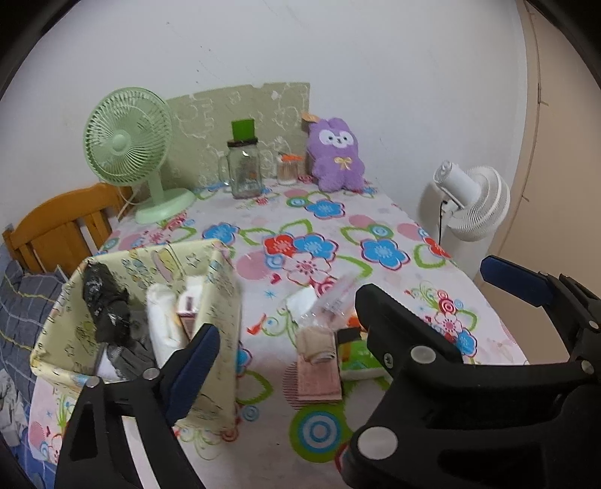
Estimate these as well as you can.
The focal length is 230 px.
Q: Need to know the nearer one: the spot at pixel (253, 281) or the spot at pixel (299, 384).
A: The spot at pixel (299, 384).
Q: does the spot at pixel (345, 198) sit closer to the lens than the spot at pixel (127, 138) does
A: No.
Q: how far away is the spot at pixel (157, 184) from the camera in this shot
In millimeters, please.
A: 470 mm.
